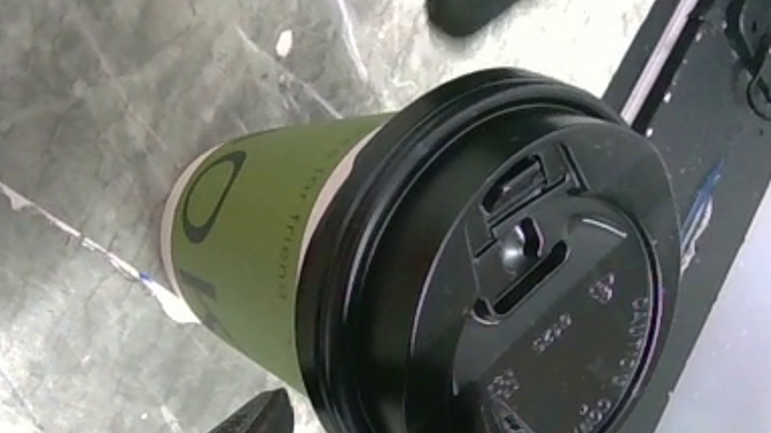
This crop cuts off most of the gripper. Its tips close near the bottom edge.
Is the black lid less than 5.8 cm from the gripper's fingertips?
Yep.

